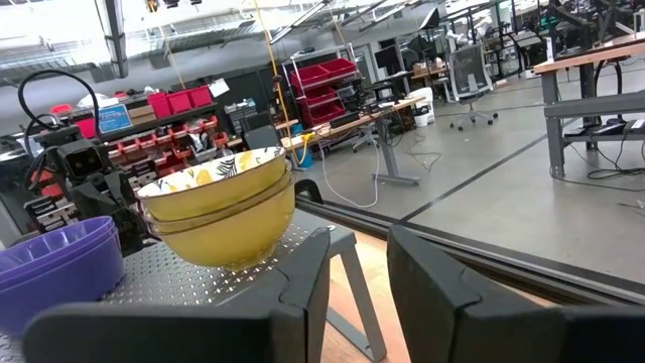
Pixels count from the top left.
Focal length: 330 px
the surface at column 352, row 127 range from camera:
274.0 centimetres
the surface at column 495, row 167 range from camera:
287.8 centimetres
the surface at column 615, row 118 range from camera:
228.6 centimetres
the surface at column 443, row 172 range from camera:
316.0 centimetres
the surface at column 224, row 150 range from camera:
231.8 centimetres
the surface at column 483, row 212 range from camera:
224.9 centimetres
